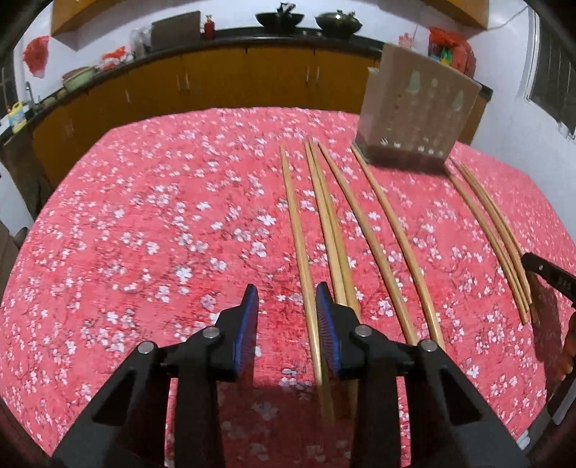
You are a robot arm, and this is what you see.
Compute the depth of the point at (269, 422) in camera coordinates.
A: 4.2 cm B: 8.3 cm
B
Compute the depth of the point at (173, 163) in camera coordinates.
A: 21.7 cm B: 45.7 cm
A
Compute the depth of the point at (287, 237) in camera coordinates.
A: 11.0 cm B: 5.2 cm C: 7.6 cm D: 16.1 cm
D
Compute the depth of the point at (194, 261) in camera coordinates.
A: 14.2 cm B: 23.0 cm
A
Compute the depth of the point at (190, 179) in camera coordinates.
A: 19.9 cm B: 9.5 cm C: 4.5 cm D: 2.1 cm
A
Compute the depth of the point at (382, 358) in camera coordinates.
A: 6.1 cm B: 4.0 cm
A
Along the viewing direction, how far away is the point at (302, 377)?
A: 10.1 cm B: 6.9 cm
A
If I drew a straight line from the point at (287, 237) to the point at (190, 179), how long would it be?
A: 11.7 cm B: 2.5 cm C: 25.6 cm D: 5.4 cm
A
